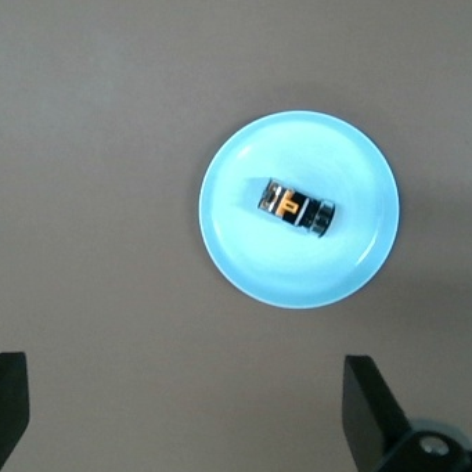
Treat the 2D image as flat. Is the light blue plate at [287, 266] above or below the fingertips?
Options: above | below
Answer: above
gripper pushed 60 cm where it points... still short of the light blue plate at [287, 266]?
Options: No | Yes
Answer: No
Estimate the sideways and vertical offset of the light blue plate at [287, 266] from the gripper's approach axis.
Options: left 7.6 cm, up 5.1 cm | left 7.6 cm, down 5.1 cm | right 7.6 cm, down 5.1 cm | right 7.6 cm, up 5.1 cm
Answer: right 7.6 cm, down 5.1 cm
